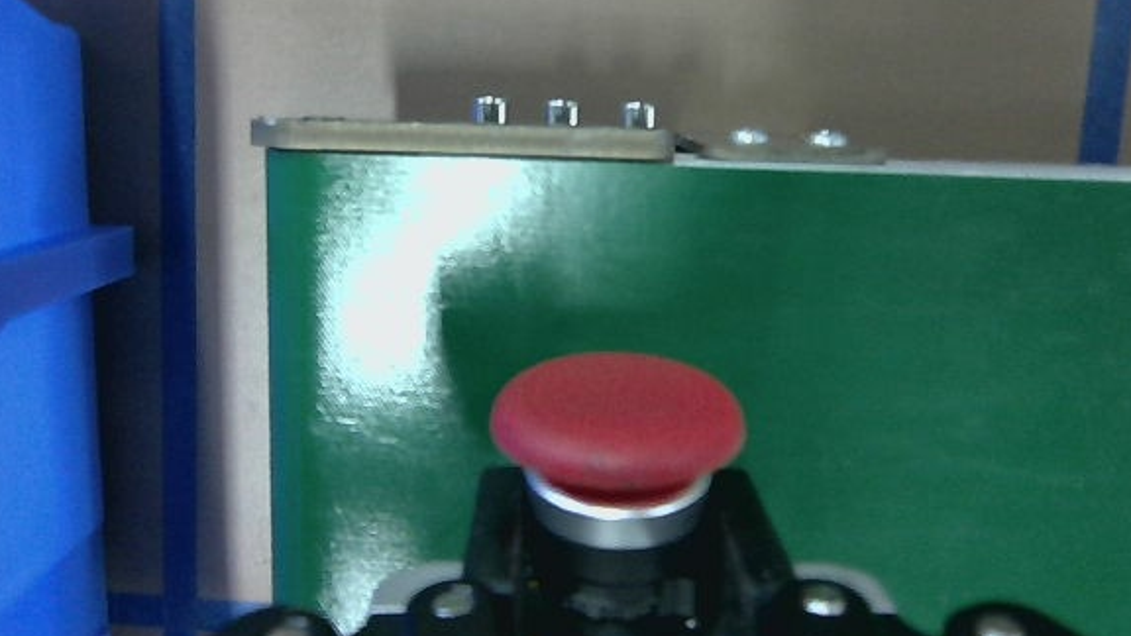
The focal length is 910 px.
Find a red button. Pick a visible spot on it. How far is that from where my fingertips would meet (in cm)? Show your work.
Where the fingertips would meet: pixel (627, 522), depth ≈ 16.0 cm
Red button: pixel (623, 428), depth ≈ 14.3 cm
Ahead = object depth - fingertip depth = 14.3 - 16.0 = -1.7 cm
Right of the fingertips ≈ -0.2 cm
Down from the fingertips ≈ -2.1 cm
Total distance = √(ahead² + right² + down²) = √((-1.7)² + (-0.2)² + (-2.1)²) = 2.7 cm
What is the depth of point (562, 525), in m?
0.139
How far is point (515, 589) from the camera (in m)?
0.122
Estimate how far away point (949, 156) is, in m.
0.233
